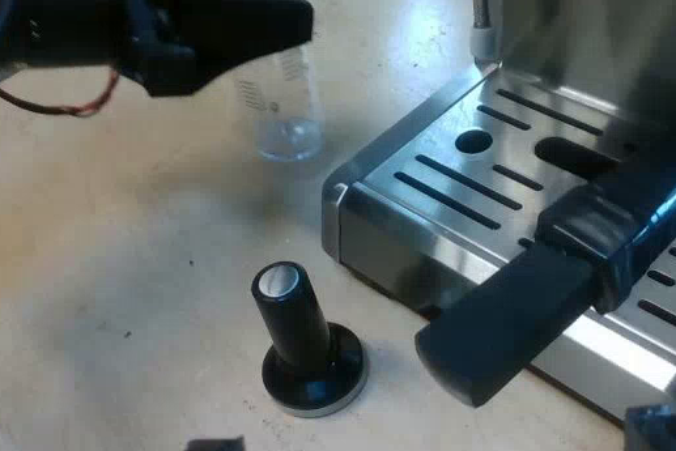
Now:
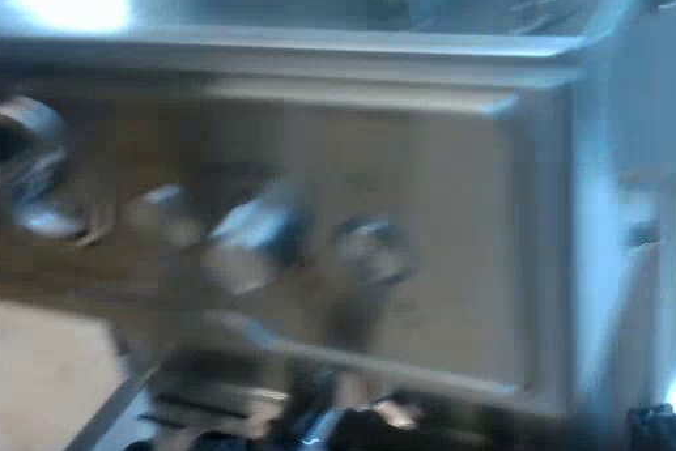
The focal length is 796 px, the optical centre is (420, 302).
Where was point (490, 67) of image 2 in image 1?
out of view
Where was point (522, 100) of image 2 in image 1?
out of view
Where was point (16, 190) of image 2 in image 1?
out of view
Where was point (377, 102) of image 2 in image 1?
out of view
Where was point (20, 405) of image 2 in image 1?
[333, 89]
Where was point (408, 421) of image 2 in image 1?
out of view
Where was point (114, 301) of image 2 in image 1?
out of view
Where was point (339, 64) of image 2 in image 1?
out of view
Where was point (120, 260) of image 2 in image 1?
out of view
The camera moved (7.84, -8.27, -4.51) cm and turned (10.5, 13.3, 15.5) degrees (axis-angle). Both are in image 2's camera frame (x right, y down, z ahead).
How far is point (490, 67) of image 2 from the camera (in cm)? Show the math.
Match in image 1: out of view, so can't triangulate
Depth by eye ≈ 15.7 cm
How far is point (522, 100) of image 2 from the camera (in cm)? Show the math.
Match in image 1: out of view, so can't triangulate
Depth by eye ≈ 15.6 cm
